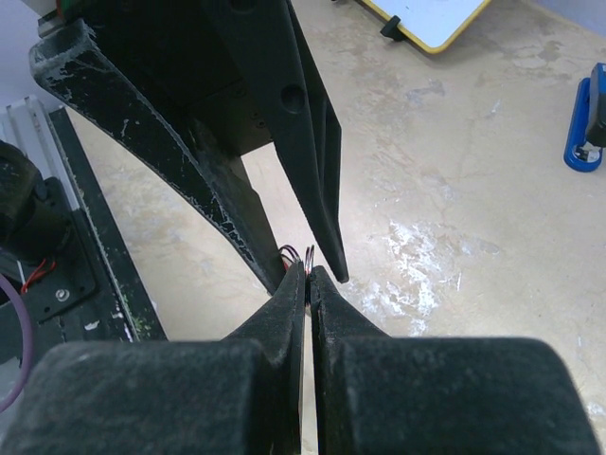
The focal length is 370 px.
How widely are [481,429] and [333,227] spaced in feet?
0.416

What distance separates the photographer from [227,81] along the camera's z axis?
0.454 ft

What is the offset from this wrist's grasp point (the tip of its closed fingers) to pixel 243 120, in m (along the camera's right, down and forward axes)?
(-0.027, -0.065, 0.013)

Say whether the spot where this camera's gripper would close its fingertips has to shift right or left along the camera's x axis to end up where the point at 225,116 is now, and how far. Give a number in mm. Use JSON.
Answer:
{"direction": "left", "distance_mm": 33}

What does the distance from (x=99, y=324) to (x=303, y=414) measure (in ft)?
1.242

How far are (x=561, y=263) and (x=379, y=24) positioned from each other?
450 millimetres

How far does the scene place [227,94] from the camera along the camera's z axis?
5.67 inches

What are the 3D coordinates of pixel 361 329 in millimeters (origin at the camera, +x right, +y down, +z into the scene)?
(11, 21, 82)

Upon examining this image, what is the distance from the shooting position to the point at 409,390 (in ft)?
0.103

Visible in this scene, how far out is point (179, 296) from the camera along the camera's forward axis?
1.325ft

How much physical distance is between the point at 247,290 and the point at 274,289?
0.252m

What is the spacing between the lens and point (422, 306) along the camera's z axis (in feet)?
1.209

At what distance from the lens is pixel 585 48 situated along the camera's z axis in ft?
1.699

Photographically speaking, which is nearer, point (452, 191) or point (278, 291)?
point (278, 291)

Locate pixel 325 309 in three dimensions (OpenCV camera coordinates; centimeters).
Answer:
(0.4, 2.0, 9.6)

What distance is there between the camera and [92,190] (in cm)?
49.3

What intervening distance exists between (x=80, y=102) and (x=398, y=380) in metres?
0.119

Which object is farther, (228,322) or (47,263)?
(47,263)

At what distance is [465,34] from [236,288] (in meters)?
0.506

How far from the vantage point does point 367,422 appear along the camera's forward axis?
0.030 metres

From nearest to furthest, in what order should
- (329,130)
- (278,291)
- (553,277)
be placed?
(278,291) → (329,130) → (553,277)

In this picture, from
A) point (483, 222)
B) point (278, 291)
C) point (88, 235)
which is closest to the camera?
point (278, 291)

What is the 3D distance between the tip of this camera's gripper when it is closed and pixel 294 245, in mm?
268

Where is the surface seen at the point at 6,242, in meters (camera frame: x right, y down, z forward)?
(-0.308, 0.010, 0.373)

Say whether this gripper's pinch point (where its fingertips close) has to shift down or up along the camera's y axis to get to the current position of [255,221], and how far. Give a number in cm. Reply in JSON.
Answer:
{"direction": "up", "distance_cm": 2.1}

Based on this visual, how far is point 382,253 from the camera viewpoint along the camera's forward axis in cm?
40.2
